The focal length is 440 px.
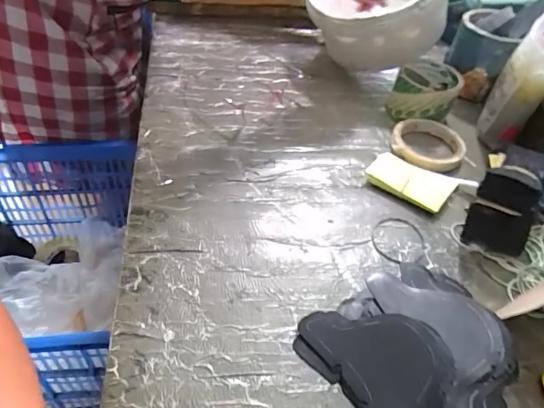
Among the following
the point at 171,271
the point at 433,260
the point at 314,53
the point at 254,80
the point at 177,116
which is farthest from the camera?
the point at 314,53

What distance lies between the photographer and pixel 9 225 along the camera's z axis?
894 millimetres

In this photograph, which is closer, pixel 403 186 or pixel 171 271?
pixel 171 271

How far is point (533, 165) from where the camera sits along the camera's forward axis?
0.476m

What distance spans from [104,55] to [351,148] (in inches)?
17.12

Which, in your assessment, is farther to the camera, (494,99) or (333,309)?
(494,99)

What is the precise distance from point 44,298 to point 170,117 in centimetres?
48.6

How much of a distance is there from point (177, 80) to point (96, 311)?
0.502 m

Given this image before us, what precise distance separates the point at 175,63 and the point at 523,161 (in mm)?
498

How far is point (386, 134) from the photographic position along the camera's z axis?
620 mm

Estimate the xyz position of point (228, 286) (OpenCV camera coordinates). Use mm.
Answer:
(-43, 81, 424)

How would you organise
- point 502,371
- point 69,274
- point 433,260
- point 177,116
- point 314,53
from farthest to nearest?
1. point 69,274
2. point 314,53
3. point 177,116
4. point 433,260
5. point 502,371

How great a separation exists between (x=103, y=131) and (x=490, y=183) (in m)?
0.636

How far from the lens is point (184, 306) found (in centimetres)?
40.1

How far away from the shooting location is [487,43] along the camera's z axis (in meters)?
0.637

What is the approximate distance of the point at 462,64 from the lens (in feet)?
2.273

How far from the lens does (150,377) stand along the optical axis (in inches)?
13.82

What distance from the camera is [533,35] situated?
20.75 inches

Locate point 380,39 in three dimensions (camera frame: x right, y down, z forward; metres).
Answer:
(0.161, -0.244, 0.663)

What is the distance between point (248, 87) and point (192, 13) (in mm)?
252

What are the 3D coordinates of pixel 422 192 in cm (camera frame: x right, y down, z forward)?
(17.6, -1.3, 52.7)

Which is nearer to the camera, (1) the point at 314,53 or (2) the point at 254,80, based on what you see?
(2) the point at 254,80

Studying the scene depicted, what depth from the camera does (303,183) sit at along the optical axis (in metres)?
0.535
